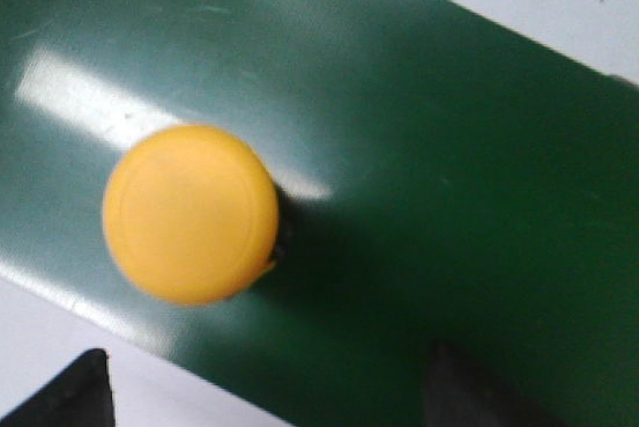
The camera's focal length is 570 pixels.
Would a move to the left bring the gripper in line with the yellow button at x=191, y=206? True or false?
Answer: True.
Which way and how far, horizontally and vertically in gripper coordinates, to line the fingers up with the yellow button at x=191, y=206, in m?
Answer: Left by 0.017 m, up by 0.037 m.
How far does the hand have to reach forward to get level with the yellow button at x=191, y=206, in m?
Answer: Around 0.006 m.
